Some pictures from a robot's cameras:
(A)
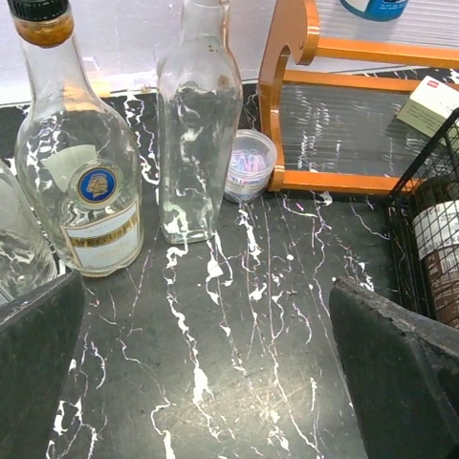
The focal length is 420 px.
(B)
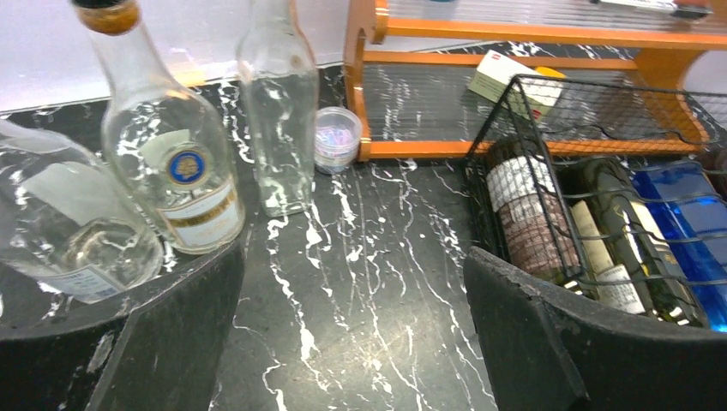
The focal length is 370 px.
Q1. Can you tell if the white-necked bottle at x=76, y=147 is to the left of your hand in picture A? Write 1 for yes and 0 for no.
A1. 1

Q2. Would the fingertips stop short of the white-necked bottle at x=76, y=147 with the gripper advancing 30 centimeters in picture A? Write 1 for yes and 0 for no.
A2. 0

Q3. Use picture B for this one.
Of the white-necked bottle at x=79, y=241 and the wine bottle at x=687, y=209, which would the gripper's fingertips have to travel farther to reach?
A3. The wine bottle

